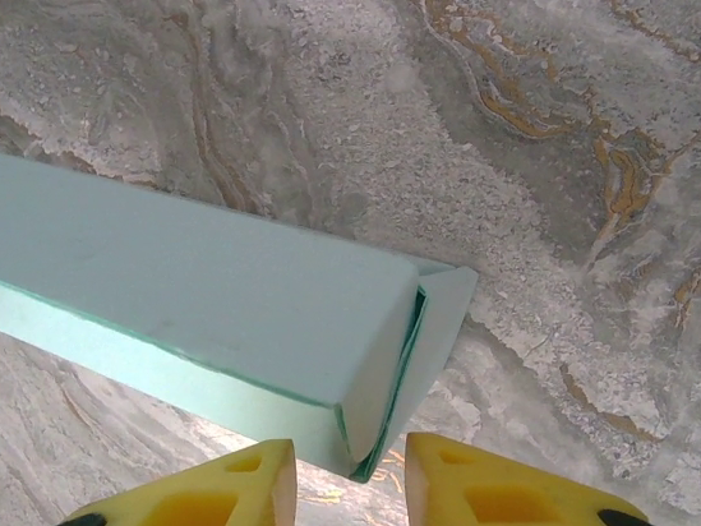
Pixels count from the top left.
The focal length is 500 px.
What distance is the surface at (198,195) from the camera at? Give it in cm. 23 cm
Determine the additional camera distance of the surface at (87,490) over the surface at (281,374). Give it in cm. 16 cm
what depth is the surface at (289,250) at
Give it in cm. 11 cm
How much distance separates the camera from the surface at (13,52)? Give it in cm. 27 cm
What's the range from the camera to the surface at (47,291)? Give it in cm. 11 cm
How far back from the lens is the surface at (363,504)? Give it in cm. 20 cm
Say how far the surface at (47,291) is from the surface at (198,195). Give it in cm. 13 cm
